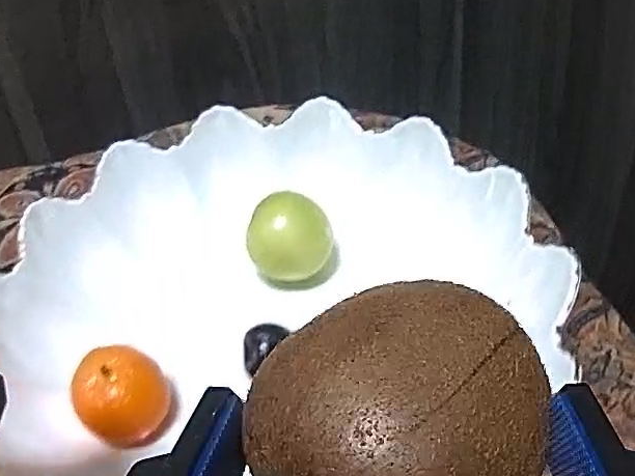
- In this photo, which edge of the brown kiwi faces toward the green round fruit near (292, 241): left or right?
- left
- Numbering them 1 and 2 from the left in this photo, which gets number 1, the green round fruit near (292, 241) or the brown kiwi?
- the green round fruit
- Pulled directly away from the camera, would the green round fruit near (292, 241) lead the way ahead of the brown kiwi?
- yes
- Suppose the brown kiwi and the green round fruit near (292, 241) were aligned directly in front of the lens, one behind the other. Which would hide the other, the brown kiwi or the green round fruit near (292, 241)?
- the brown kiwi
- If the photo were flipped upside down, which of the green round fruit near (292, 241) or the brown kiwi would end up nearer the bottom edge?
- the green round fruit
